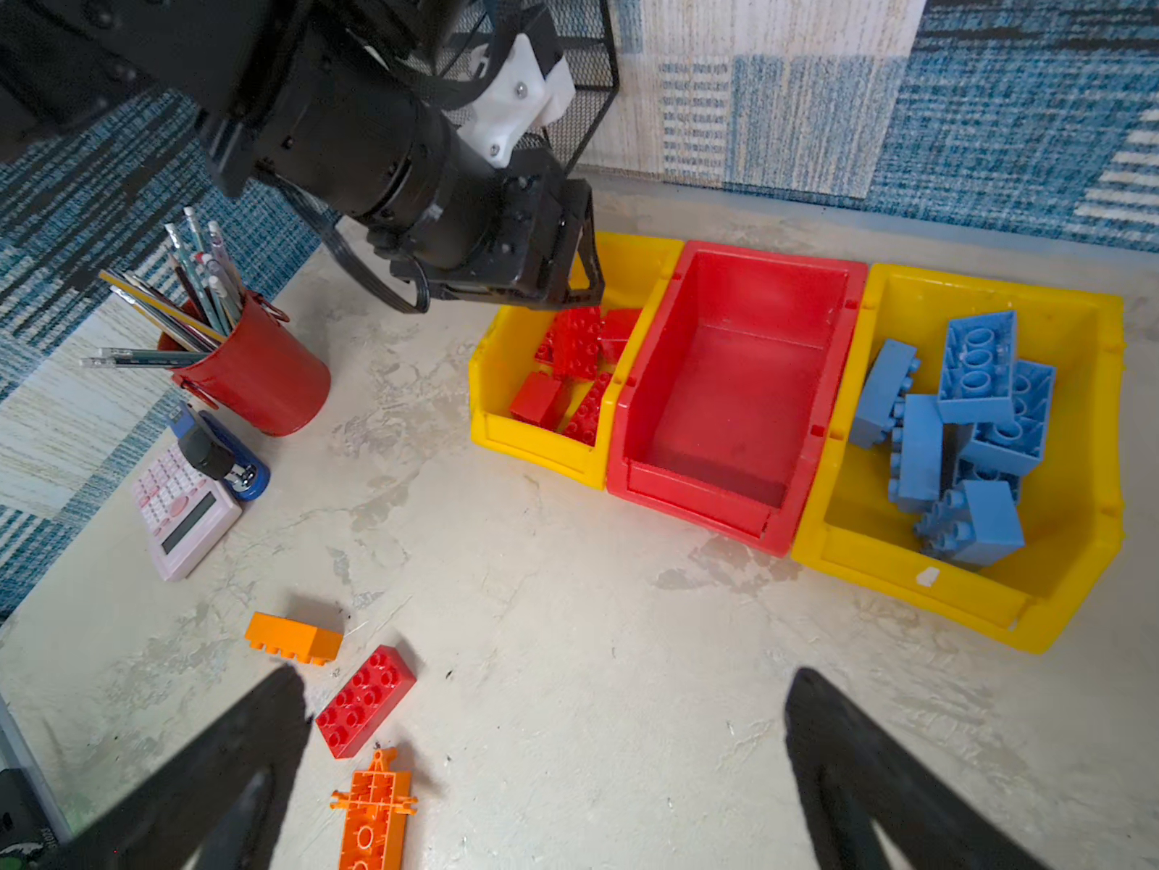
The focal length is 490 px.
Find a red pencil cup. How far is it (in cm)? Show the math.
Position in the image: (261, 373)
Endpoints: (224, 342), (305, 424)
Size in the image = sqrt((305 - 224)^2 + (424 - 342)^2) = 115 px
Real size: about 10.8 cm
Depth = focal length * real size / size in the image = 490 * 10.8 / 115 = 46.0 cm
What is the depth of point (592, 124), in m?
0.46
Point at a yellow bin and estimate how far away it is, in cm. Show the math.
Position in the image: (1019, 599)
Endpoints: (938, 612), (1029, 286)
Size in the image = sqrt((1029 - 938)^2 + (612 - 286)^2) = 338 px
Real size: about 18.1 cm
Depth = focal length * real size / size in the image = 490 * 18.1 / 338 = 26.2 cm
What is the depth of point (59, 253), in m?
0.50
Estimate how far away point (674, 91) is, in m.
0.47
